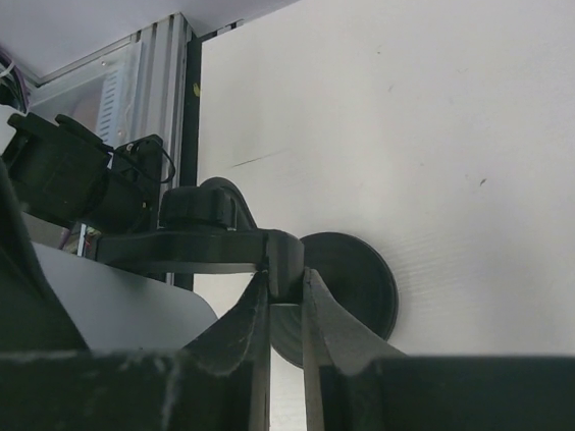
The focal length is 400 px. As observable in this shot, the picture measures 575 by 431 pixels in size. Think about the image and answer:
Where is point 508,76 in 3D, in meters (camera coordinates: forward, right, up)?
(0.341, 0.189, 0.119)

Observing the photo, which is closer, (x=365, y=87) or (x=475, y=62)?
(x=475, y=62)

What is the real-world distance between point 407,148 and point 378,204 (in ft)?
0.19

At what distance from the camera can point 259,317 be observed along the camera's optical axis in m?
0.10

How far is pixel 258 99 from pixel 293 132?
0.07 metres

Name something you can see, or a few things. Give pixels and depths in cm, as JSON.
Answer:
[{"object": "black disc-based phone stand", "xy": [359, 278], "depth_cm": 31.2}]

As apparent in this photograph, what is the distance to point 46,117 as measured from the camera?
2.012ft

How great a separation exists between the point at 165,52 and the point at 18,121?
0.28 meters

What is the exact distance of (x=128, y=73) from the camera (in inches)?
22.24

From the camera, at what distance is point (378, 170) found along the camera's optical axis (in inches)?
13.99

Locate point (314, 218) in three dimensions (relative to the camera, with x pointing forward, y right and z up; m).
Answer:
(0.362, 0.025, -0.003)

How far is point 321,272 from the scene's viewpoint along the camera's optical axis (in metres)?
0.32

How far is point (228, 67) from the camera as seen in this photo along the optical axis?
0.49m

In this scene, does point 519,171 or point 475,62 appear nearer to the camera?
point 519,171

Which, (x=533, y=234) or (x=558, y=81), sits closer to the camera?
(x=533, y=234)

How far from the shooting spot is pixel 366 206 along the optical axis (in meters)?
0.35

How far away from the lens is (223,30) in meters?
0.56

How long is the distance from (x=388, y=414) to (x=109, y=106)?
60.3 centimetres
